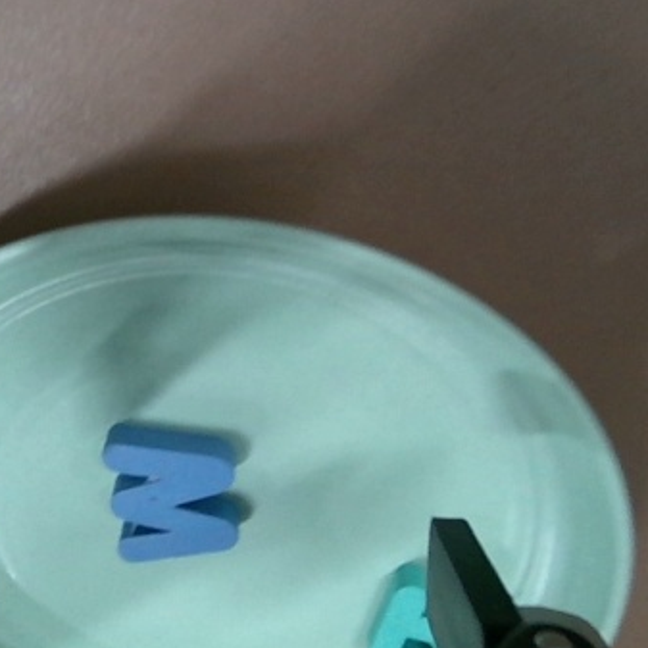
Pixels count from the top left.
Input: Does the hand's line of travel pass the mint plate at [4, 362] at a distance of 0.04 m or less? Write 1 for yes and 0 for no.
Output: 0
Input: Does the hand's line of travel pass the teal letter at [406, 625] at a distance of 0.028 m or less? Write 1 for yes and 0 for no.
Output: 0
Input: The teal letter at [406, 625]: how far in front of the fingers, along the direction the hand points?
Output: I'd say 0.034 m.
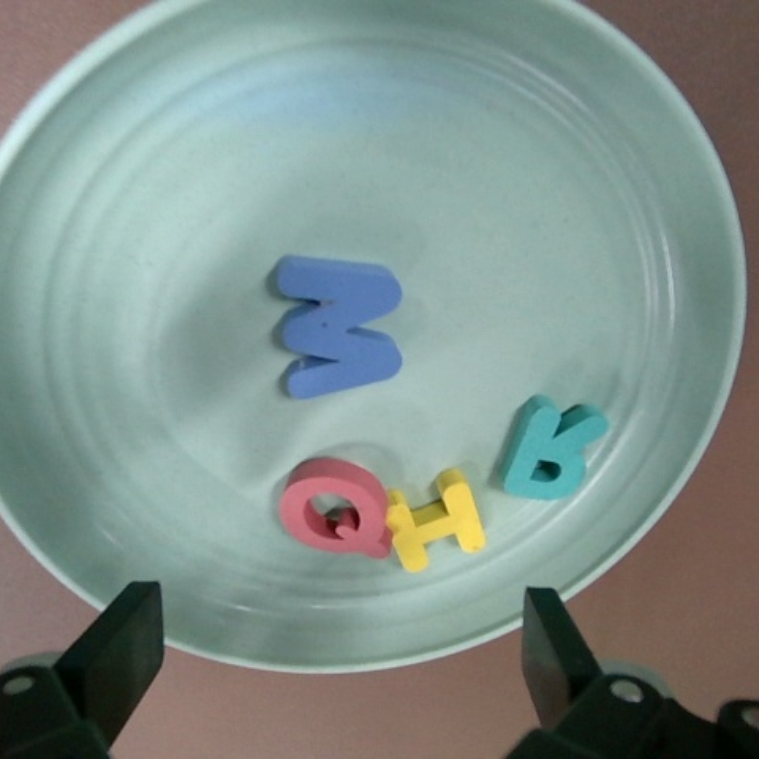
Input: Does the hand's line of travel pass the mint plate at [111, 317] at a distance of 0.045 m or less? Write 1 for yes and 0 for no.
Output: 0
